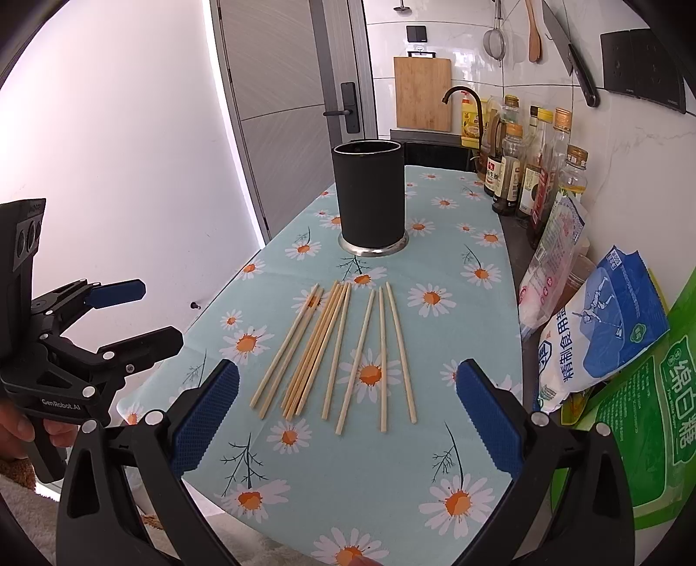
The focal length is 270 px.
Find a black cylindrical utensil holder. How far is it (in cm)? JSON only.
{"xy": [368, 167], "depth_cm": 32.9}
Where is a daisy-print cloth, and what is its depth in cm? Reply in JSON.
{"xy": [407, 496], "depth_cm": 16.7}
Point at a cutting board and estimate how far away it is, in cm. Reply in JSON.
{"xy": [421, 79], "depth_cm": 86.9}
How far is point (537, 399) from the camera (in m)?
0.206
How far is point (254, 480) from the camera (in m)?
0.185
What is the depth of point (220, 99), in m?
1.236
